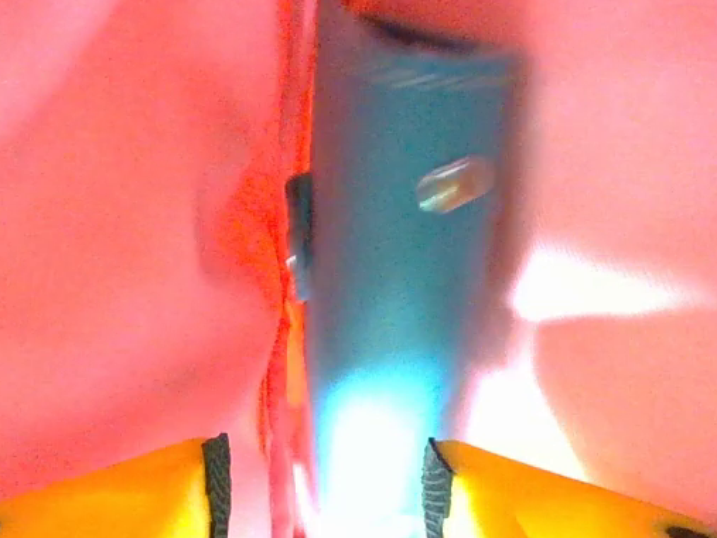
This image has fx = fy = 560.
Looking through the camera, the spot at (x=161, y=514) is about six centimetres away.
Measured from the camera, the spot at (x=167, y=518) is six centimetres away.
Along the camera's viewing axis, the spot at (x=106, y=477) is seven centimetres out.
